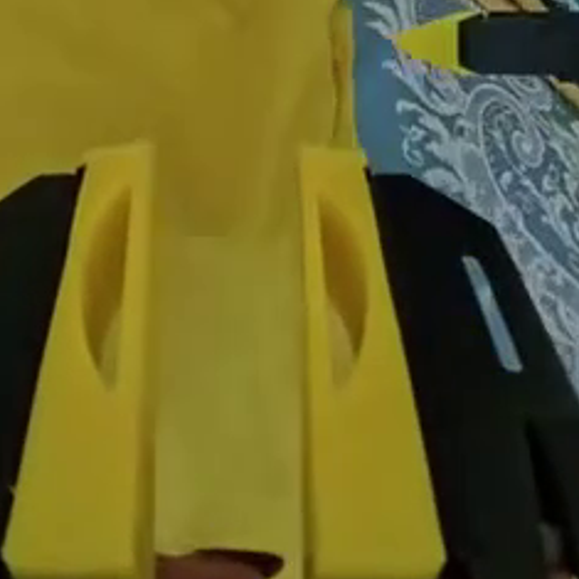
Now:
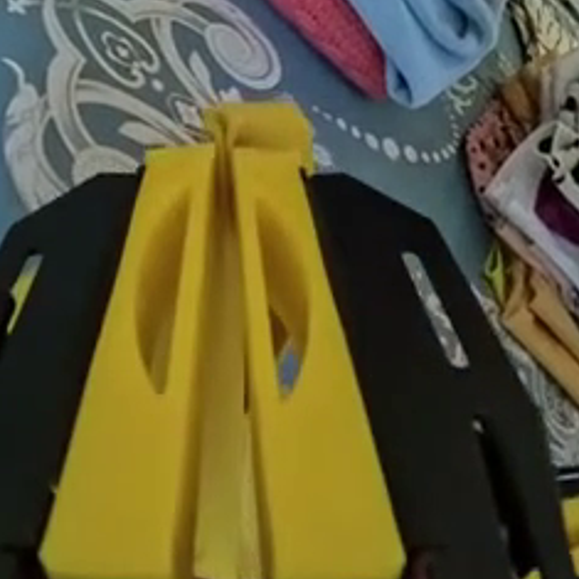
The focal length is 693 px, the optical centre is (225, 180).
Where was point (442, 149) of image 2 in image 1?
out of view
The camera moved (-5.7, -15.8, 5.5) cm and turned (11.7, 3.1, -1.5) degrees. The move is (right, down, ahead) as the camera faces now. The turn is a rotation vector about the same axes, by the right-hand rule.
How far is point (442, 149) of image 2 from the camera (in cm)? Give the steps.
Match in image 1: out of view, so can't triangulate
Depth by eye ≈ 57.5 cm
